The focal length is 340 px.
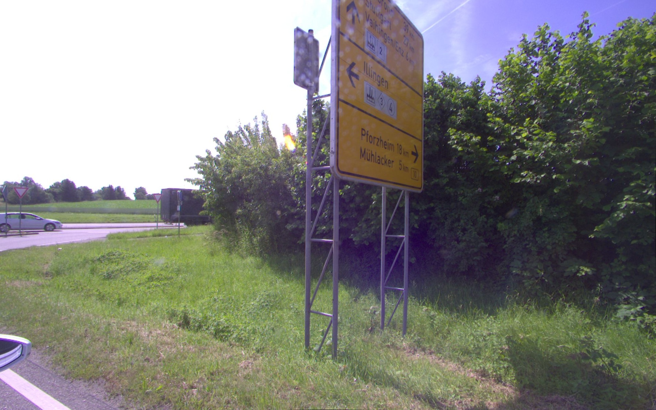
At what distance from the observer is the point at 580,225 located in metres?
6.48

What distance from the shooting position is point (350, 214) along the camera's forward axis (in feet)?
26.5

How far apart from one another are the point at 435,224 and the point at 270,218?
5374 mm

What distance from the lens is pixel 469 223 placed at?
7139 mm

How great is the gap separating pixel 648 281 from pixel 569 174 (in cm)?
208

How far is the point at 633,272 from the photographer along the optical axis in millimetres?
5790

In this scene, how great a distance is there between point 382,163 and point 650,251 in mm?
5150

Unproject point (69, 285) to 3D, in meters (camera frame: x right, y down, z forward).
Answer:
(-5.99, 1.65, 7.77)

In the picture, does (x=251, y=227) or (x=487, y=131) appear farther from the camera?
(x=251, y=227)

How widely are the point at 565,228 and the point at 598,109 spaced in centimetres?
200

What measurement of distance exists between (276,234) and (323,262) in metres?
3.01

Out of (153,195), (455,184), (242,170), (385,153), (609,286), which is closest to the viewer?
(385,153)

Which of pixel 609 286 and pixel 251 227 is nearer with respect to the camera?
pixel 609 286

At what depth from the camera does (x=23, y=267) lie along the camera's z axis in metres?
10.4

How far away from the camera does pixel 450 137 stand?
7737 mm

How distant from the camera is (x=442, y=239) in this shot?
24.0ft

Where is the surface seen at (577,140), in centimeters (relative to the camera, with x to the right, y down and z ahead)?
(431, -117, 579)

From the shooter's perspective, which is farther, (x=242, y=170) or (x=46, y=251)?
(x=46, y=251)

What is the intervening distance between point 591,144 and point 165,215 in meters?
35.1

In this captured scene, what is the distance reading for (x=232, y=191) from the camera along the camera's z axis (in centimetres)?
1427

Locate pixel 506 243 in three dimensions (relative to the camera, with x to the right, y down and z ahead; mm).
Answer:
(3864, 680, 7280)

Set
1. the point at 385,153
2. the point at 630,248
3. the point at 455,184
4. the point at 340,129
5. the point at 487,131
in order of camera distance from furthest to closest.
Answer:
the point at 455,184 > the point at 487,131 > the point at 630,248 > the point at 385,153 > the point at 340,129

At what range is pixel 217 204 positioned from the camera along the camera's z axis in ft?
48.4
